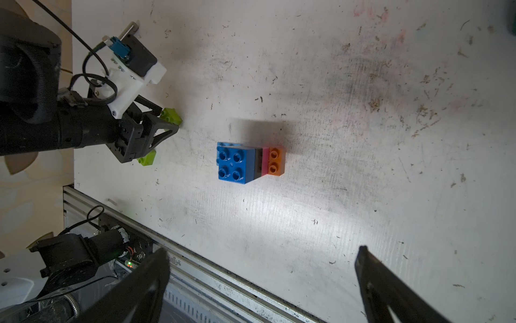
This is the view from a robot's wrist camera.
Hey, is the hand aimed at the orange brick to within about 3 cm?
Yes
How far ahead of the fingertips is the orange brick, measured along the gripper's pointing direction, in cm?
13.6 cm
